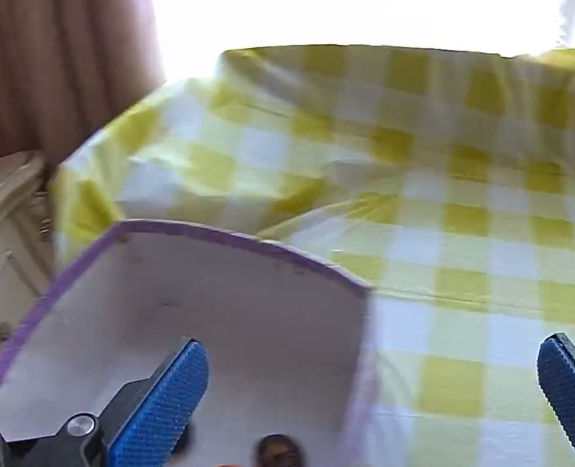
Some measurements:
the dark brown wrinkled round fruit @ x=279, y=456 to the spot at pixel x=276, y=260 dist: 14.7cm.
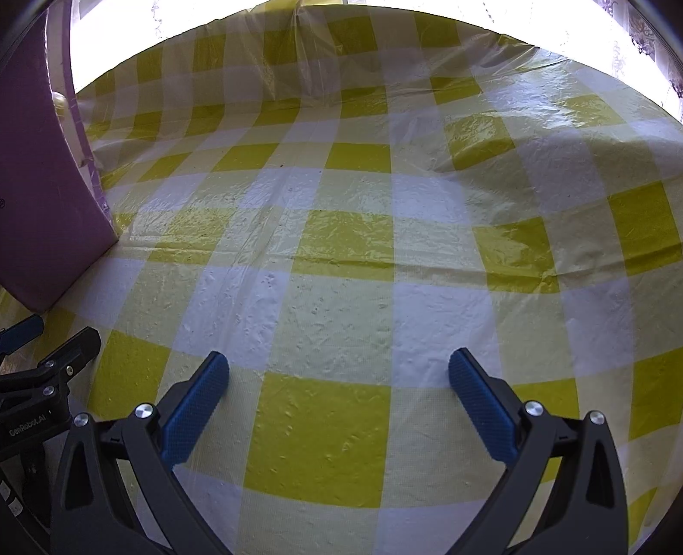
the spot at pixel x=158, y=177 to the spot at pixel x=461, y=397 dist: 32.9cm.
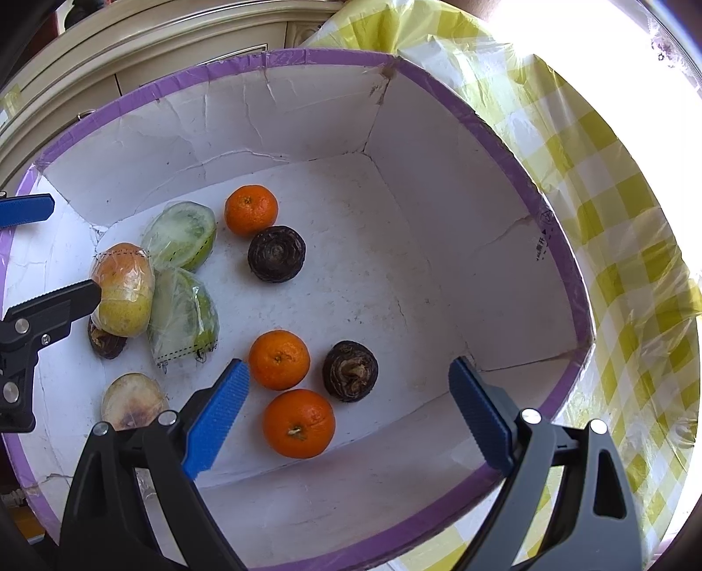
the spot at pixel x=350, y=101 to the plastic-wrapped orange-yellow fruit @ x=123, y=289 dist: 21.7cm.
